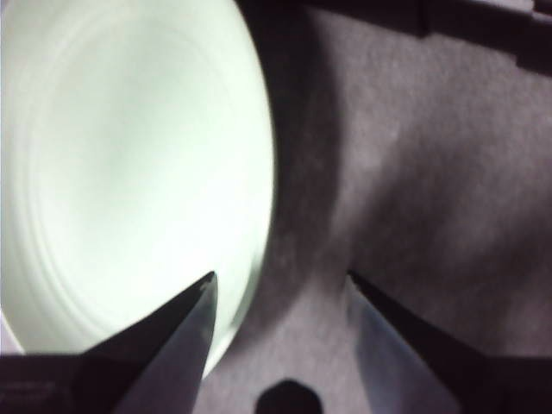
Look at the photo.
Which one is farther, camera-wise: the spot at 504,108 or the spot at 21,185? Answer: It would be the spot at 21,185.
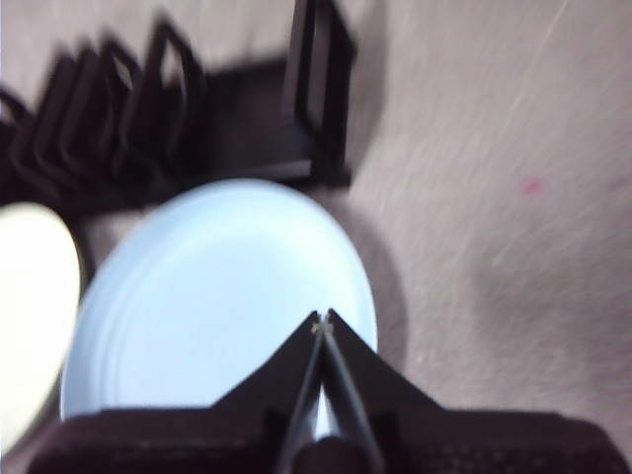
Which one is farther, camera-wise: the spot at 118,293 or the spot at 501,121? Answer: It would be the spot at 118,293.
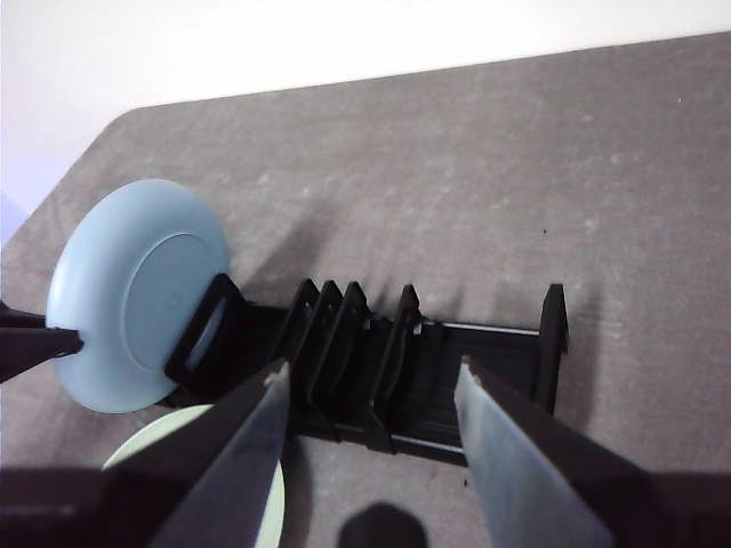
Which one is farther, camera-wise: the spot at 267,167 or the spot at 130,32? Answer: It would be the spot at 130,32.
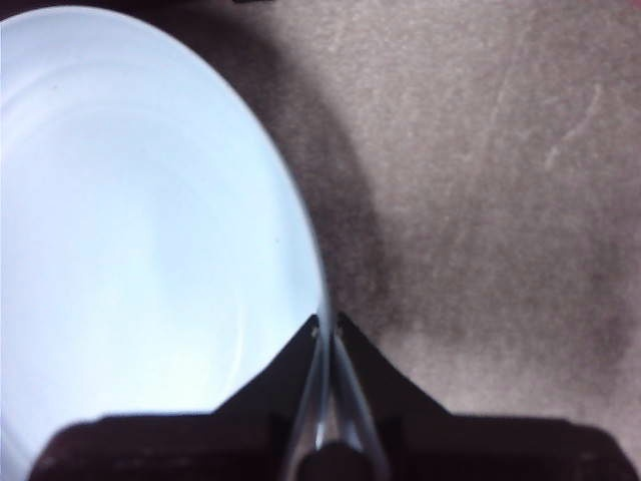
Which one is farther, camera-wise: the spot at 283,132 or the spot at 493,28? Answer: It would be the spot at 283,132.
